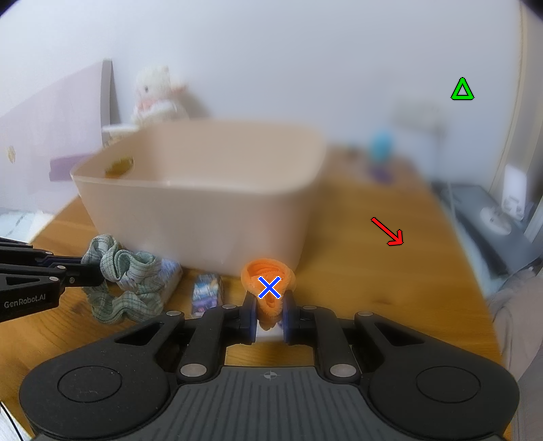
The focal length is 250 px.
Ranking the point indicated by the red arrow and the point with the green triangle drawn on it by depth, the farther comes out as the point with the green triangle drawn on it.
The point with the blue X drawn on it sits 5.5 in from the camera.
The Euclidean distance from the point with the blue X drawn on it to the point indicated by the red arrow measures 10.0 in.
